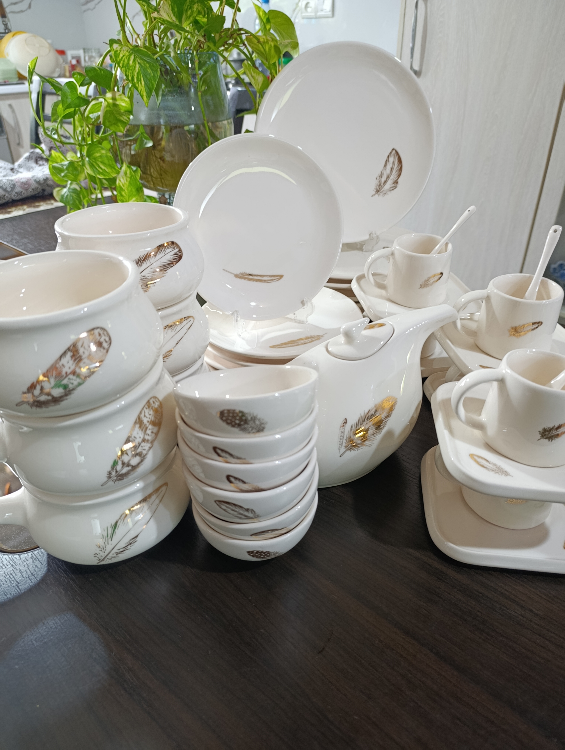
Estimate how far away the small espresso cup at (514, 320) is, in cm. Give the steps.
Edges: (453, 305), (561, 305)
Actual size: about 9.7 cm
Apparent size = 561 - 453 = 108 px
Focal length: about 500 px
Distance = focal length * actual size / apparent size = 500 * 9.7 / 108 = 44.9 cm
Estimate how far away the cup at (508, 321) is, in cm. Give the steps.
Edges: (453, 305), (561, 304)
Actual size: about 9.7 cm
Apparent size = sqrt((561 - 453)^2 + (305 - 304)^2) = 108 px
Distance = focal length * actual size / apparent size = 500 * 9.7 / 108 = 44.9 cm
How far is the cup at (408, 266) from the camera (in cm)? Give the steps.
Edges: (364, 270), (449, 270)
Actual size: about 9.3 cm
Apparent size = 449 - 364 = 85 px
Distance = focal length * actual size / apparent size = 500 * 9.3 / 85 = 54.7 cm
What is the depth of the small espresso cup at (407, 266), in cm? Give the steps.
Edges: (364, 270), (449, 270)
Actual size: about 9.3 cm
Apparent size = 449 - 364 = 85 px
Distance = focal length * actual size / apparent size = 500 * 9.3 / 85 = 54.7 cm
